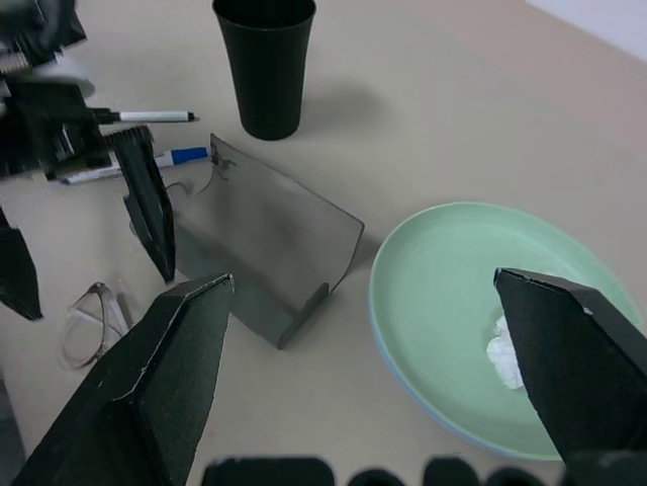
- What's the z-distance of the black cup located at (264, 60) from the camera in meters? Number only.
= 0.297
- How far does the mint green plate located at (476, 274) lie from the point of view of this shot in meters? Number only.
= 0.295
- How far into the scene is the surface at (246, 368), counting from the camera in meters? Number only.
= 0.243
- More than 0.1 meters between the camera and the surface at (102, 217)?
= yes
- What's the straight distance from the black cup located at (264, 60) over to the blue cap located at (188, 156) in meters? Number only.
= 0.102
- Tell me the distance between the open grey case located at (268, 243) and the mint green plate located at (476, 274). Answer in meters. Number only.
= 0.156
